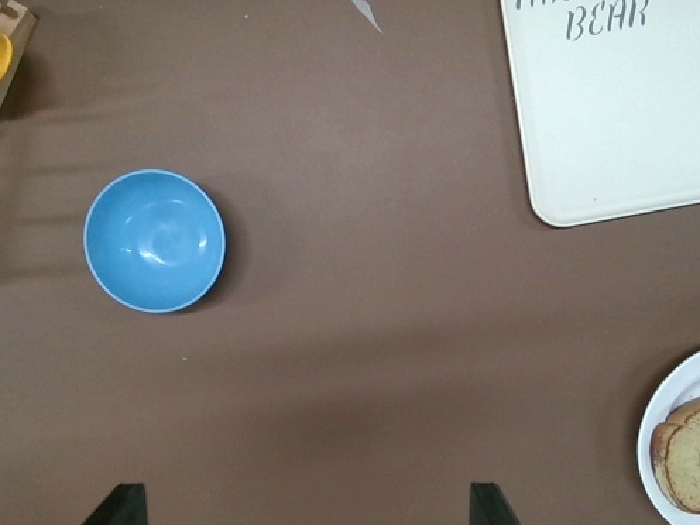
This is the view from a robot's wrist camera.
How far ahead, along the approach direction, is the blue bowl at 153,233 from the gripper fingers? 39.5 centimetres.
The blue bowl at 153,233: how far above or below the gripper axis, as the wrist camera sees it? Up by 8.3 centimetres.
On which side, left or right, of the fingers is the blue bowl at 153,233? Left.
